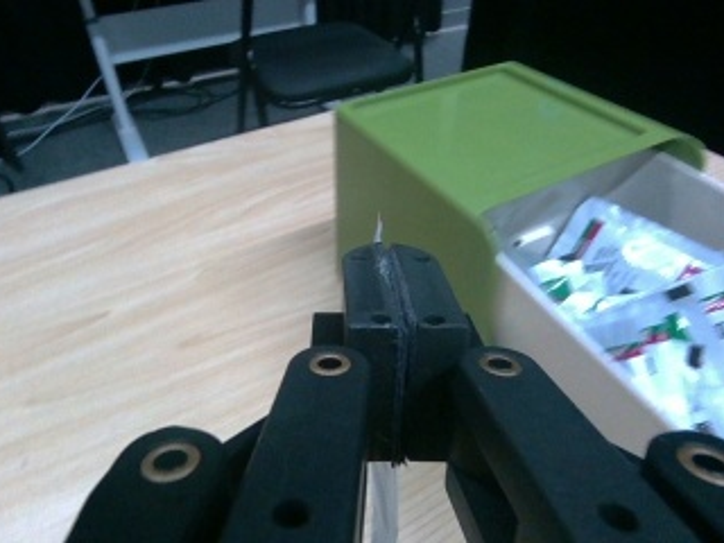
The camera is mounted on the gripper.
(1) Determine whether the surface at [544, 306] is located at a distance greater than 30 cm from the camera. Answer yes or no.
Solution: no
(2) If I'm looking through this camera, how far away is the surface at [435, 23]? No need to be exact.
Solution: 244 cm
(3) Not the pixel distance, the real one: how far is the surface at [35, 55] from the surface at [528, 451]? No need to be exact.
Solution: 211 cm
(4) Is the surface at [89, 170] nearer the camera than the surface at [593, 256], or is it the reverse?
Solution: the surface at [593, 256]
(5) Camera-to-surface at [528, 451] range? No need to be exact.
Solution: 6 cm
(6) Is the surface at [496, 383] nearer the camera than the surface at [35, 55] is? Answer yes or no.
Solution: yes
